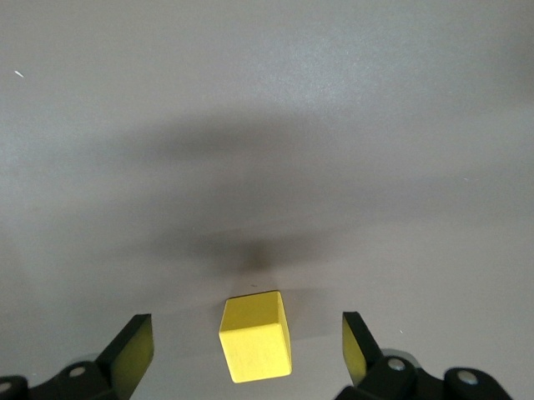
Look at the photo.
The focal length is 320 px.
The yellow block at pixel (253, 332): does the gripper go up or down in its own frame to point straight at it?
It's down.
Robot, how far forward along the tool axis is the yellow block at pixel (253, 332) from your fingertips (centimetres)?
About 7.8 cm along the axis.
